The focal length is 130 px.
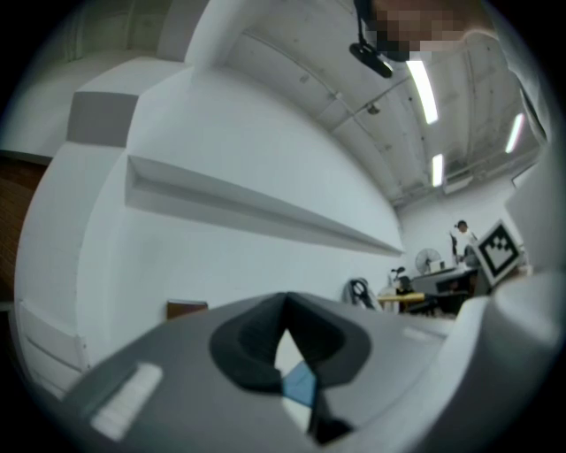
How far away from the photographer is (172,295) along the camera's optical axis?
1.308 ft

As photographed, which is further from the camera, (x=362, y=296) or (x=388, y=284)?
(x=388, y=284)

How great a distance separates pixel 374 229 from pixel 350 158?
121.6 cm

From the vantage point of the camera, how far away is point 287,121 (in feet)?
3.397

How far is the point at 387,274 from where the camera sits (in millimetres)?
1891

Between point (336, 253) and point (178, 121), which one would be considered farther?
point (336, 253)

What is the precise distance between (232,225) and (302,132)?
112.7 cm

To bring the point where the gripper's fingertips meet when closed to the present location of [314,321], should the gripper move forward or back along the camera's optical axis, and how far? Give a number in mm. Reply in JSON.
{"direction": "back", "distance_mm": 35}

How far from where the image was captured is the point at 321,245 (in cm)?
100.4

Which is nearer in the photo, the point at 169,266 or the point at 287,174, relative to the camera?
the point at 169,266

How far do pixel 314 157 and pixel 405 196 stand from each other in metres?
4.300

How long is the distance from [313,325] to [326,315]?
0.047ft

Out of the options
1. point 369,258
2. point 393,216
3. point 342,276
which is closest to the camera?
point 342,276

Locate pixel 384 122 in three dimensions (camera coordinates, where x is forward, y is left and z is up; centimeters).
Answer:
(158.3, -169.2, 175.7)

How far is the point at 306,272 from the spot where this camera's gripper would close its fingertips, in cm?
78.0

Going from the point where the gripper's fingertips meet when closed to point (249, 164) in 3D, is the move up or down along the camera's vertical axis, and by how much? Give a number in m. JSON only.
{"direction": "up", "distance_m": 0.364}

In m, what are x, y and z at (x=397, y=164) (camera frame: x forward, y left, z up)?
(2.359, -2.624, 1.442)

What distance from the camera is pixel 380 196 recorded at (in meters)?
2.515

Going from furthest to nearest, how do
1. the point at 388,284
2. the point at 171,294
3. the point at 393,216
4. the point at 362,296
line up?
the point at 393,216 > the point at 388,284 > the point at 362,296 > the point at 171,294

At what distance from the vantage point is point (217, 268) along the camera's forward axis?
0.542 meters

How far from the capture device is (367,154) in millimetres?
2082

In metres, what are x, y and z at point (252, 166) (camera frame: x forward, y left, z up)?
(0.622, 0.157, 0.298)

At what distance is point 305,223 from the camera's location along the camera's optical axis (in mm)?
970

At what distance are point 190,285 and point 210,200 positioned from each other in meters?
0.404

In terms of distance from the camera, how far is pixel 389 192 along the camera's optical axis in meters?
3.113

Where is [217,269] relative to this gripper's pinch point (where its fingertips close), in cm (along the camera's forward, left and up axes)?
(42.9, 30.4, -13.7)

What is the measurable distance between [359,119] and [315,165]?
1.470 metres
